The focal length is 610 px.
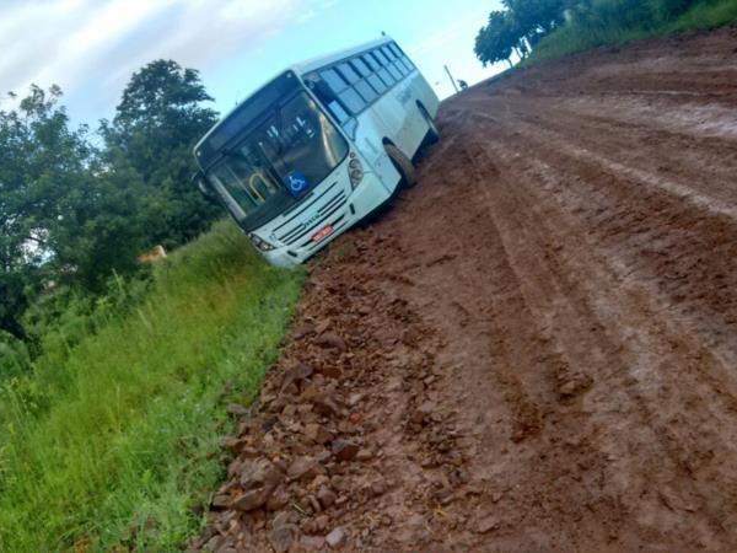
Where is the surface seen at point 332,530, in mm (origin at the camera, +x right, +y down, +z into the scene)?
(-215, 1484, 3535)

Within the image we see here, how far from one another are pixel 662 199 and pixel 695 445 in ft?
11.1

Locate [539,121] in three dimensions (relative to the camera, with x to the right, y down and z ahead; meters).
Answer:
(3.48, -3.18, 12.68)

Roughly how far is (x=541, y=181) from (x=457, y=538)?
19.3 feet

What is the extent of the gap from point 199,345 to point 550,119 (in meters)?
8.41

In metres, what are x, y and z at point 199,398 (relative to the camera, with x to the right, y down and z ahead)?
(-1.67, 1.21, 5.88)

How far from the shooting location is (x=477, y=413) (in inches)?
160

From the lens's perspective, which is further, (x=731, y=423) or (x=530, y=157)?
(x=530, y=157)

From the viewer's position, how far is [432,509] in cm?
340

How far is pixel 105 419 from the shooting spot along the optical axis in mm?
6035

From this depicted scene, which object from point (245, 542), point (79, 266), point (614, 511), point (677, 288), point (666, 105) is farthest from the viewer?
point (79, 266)

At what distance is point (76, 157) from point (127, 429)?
32.3 ft

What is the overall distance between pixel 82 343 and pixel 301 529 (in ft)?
20.2

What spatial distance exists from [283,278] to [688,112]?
606cm

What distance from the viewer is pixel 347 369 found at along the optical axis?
219 inches

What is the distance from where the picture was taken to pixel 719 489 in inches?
107

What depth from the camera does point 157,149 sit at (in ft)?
98.4

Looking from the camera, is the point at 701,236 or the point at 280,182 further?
the point at 280,182

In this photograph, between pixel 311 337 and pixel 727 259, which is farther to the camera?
pixel 311 337

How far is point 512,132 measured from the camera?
12.7m

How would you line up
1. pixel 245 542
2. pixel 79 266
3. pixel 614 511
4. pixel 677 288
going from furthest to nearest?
pixel 79 266 > pixel 677 288 > pixel 245 542 > pixel 614 511

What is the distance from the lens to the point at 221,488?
4116 mm

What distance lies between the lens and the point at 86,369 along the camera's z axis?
753cm
